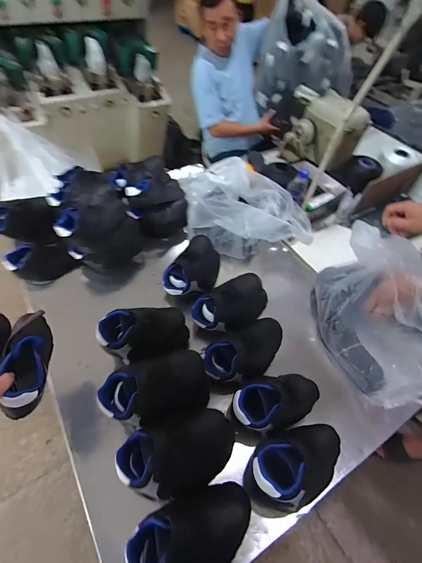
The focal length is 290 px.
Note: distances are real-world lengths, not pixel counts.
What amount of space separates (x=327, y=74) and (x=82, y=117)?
4.800 feet

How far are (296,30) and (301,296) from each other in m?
1.469

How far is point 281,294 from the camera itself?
3.221ft

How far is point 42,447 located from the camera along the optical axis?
1.212 meters

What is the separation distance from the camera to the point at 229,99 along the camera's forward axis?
5.342 ft

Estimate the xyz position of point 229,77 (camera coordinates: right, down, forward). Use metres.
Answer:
(0.104, -1.140, 1.617)

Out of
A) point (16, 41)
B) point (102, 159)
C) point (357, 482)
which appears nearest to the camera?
point (357, 482)

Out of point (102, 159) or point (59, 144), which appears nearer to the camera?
point (59, 144)

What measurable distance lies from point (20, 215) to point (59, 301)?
0.896 ft

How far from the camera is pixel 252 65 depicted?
1.685m

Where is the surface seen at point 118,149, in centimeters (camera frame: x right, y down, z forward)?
(-65.2, -93.4, 204.7)

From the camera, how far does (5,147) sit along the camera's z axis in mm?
1578

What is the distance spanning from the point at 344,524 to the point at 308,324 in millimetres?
867

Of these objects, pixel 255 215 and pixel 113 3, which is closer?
pixel 255 215

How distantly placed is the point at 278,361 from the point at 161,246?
55.4cm

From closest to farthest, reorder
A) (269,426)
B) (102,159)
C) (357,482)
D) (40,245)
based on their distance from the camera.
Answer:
(269,426)
(40,245)
(357,482)
(102,159)

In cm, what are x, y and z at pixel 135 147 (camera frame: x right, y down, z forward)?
(-53.9, -95.4, 206.8)

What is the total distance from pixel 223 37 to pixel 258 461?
1761mm

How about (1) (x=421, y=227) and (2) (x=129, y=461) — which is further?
(1) (x=421, y=227)

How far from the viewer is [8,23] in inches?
57.90

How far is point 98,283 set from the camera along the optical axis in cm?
93.5

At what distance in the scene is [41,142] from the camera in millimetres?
1540

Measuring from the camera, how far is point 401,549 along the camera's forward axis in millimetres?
1088
